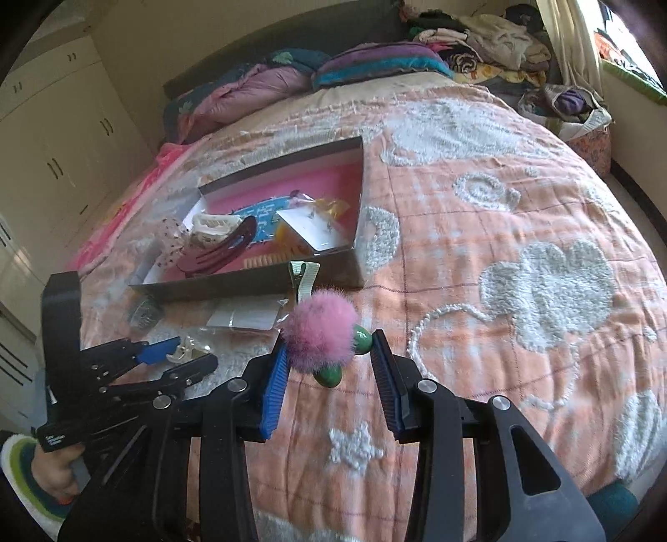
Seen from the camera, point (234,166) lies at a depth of 0.498 m.
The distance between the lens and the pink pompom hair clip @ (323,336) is 0.107 m.
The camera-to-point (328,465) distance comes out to 0.125 m.
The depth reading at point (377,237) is 0.228 m.
